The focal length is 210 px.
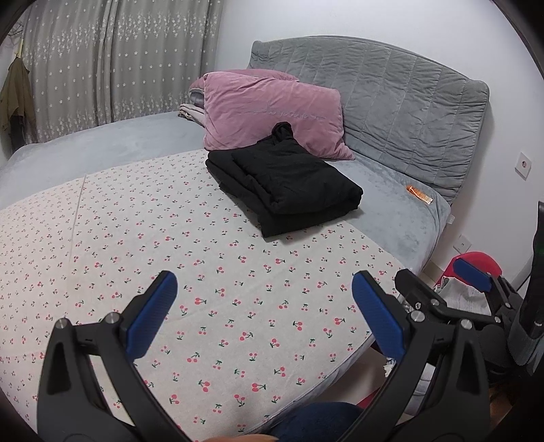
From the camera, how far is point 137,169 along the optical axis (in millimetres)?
566

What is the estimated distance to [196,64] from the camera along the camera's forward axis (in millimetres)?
1910

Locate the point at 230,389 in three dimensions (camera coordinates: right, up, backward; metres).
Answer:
(-0.039, -0.201, -0.176)

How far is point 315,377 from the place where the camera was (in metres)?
0.20

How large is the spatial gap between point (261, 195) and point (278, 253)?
0.12m

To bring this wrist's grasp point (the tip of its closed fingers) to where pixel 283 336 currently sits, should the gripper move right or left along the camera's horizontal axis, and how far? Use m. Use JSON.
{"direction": "right", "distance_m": 0.027}

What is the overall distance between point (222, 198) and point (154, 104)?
2.22 metres

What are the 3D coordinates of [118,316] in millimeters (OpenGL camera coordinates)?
(-60, -42, -63)

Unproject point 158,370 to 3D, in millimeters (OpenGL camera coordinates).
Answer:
(-126, -187, -174)

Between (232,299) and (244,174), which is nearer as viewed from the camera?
(232,299)

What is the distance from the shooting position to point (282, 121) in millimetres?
705

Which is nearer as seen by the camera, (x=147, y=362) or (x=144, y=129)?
(x=147, y=362)

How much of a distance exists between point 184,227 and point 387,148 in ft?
3.13

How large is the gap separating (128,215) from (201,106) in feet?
3.00

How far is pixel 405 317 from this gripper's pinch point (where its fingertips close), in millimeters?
89

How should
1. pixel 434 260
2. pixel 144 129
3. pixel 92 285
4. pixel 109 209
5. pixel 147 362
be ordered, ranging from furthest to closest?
pixel 144 129
pixel 434 260
pixel 109 209
pixel 92 285
pixel 147 362

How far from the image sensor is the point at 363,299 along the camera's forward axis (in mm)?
92

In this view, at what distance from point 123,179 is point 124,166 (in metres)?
0.10

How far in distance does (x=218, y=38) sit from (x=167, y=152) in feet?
7.48

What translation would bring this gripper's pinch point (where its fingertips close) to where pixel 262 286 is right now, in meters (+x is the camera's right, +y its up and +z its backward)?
(-0.002, -0.077, -0.180)

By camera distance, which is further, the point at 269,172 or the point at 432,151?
the point at 432,151

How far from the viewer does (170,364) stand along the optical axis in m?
0.19

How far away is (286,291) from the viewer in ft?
1.01

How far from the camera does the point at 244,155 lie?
533 mm

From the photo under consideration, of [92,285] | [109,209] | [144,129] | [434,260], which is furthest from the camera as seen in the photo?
[144,129]

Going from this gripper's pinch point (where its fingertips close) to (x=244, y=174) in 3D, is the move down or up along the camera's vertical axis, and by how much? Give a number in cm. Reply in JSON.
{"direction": "up", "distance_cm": 13.3}

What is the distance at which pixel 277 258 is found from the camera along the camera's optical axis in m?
0.36
